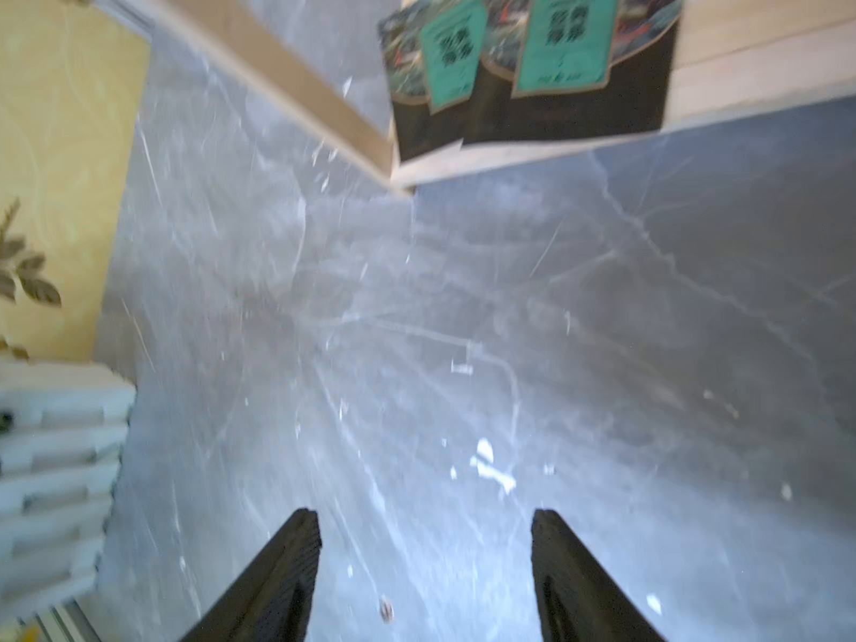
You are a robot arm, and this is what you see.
### If air were blown at the green label seen at [565, 56] from the photo's middle outward, which way would the green label seen at [565, 56] be pushed, right or left?
A. right
B. left
A

### Does the right side of the frame lie nearer to the green label seen at [565, 56] than the left side does?
A. yes
B. no
A

